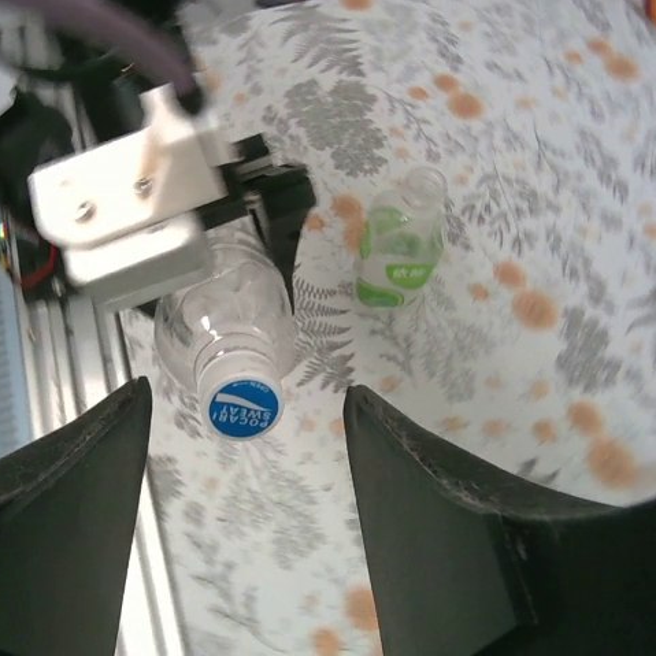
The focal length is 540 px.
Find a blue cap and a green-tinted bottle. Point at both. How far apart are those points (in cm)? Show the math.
Blue cap: pixel (241, 404), depth ~ 18.5 cm
Green-tinted bottle: pixel (397, 259), depth ~ 41.6 cm
Gap in the image plane ~ 14.0 cm
Depth gap = 41.6 - 18.5 = 23.1 cm
Straight-line distance = sqrt(gap in the image plane**2 + depth gap**2) = sqrt(14.0**2 + 23.1**2) = 27.0 cm
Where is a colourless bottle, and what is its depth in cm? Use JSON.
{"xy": [223, 322], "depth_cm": 20.5}
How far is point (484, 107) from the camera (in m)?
0.61
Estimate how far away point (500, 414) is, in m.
0.47
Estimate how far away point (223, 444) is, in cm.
46.0
